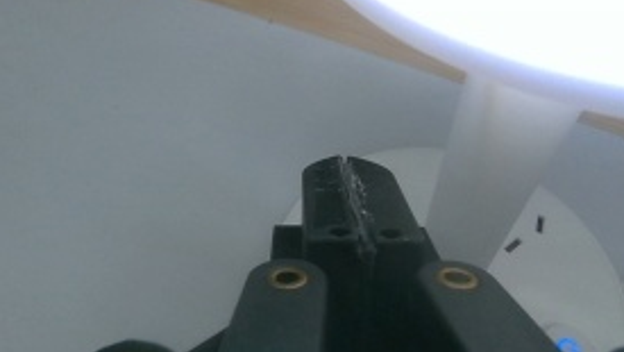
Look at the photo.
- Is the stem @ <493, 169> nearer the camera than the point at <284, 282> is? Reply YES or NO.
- NO.
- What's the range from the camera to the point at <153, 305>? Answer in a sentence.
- The picture puts the point at <153, 305> at a depth of 18.7 centimeters.
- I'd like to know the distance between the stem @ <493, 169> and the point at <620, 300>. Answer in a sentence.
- From the stem @ <493, 169> to the point at <620, 300> it is 8.7 centimeters.
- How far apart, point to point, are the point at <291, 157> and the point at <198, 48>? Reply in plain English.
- Straight-line distance, the point at <291, 157> to the point at <198, 48>: 10.0 centimeters.
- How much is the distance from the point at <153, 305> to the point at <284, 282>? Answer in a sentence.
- The straight-line distance between the point at <153, 305> and the point at <284, 282> is 13.1 centimeters.
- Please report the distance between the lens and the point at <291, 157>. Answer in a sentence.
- The point at <291, 157> appears at a camera distance of 23.4 centimeters.
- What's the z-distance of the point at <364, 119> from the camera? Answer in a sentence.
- The camera is separated from the point at <364, 119> by 25.0 centimeters.
